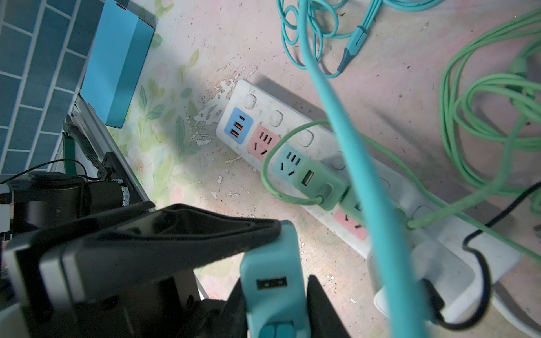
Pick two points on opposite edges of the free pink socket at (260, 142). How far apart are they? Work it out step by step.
Physical span ≈ 3.4 cm
Edge pixels: (252, 154), (269, 130)
Span in pixels = √((269 - 252)² + (154 - 130)²) = 29 px
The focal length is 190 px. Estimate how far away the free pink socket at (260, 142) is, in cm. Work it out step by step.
Depth = focal length × physical span / span in pixels = 190 × 3.4 / 29 = 22.3 cm
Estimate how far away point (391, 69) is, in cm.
19.7
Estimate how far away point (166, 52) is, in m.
0.342
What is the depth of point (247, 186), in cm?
27.2
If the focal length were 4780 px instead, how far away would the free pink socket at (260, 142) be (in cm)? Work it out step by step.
Depth = focal length × physical span / span in pixels = 4780 × 3.4 / 29 = 560.4 cm
